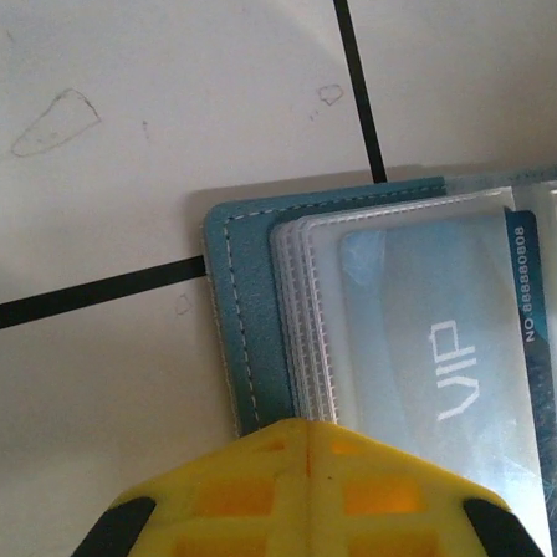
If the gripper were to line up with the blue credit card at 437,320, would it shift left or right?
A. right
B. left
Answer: A. right
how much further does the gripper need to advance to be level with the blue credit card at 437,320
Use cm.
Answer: 2.1 cm
